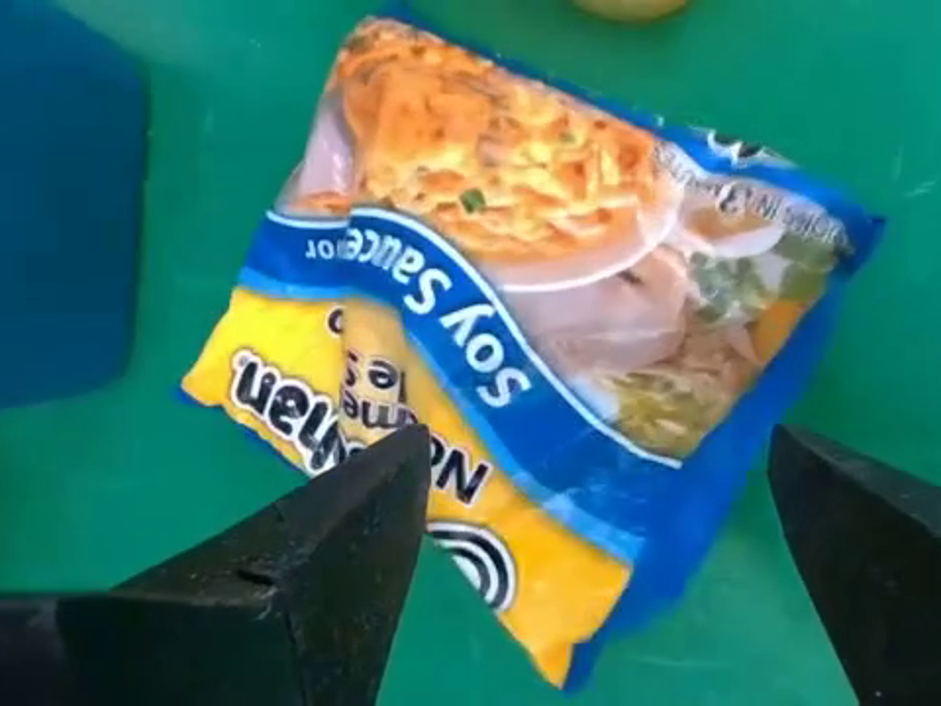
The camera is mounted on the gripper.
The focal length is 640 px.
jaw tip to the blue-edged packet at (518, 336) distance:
2.9 centimetres
